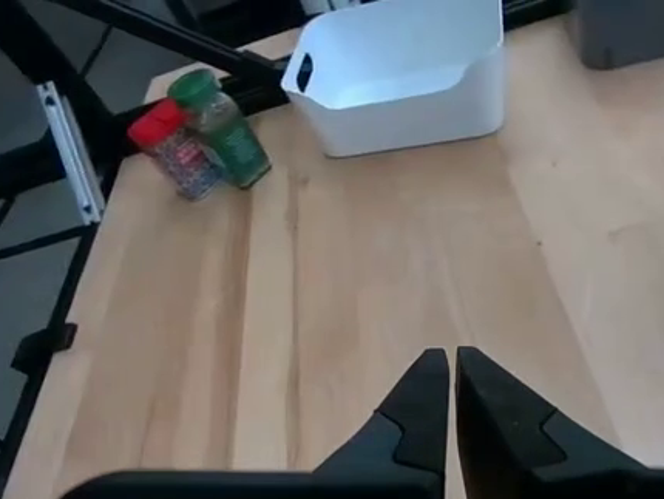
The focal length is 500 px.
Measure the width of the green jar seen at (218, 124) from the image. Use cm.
~4.5 cm
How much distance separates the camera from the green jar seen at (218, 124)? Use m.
~0.450 m
